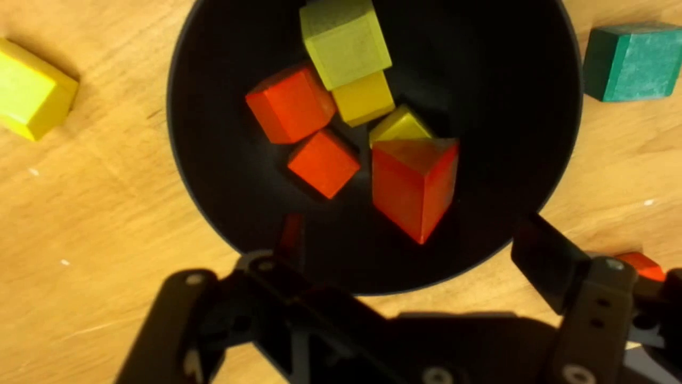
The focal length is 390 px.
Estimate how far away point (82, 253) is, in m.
0.278
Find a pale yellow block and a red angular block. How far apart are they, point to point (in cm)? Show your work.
Pale yellow block: pixel (401, 127), depth ≈ 20.6 cm
Red angular block: pixel (413, 163), depth ≈ 18.6 cm
Offset across the image ≈ 2.1 cm
Depth offset = 20.6 − 18.6 = 2.0 cm
Total distance = √(offset across the image² + depth offset²) = √(2.1² + 2.0²) = 2.9 cm
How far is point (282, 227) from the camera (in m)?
0.142
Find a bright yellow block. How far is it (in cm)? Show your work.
Pixel: (39, 89)
Opposite edges: (8, 127), (41, 60)
Size in pixels = √((41 − 8)² + (127 − 60)²) = 75 px
Actual size ≈ 3.8 cm
Depth = focal length × actual size ÷ size in pixels = 390 × 3.8 ÷ 75 = 19.8 cm
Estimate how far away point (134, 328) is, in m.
0.317
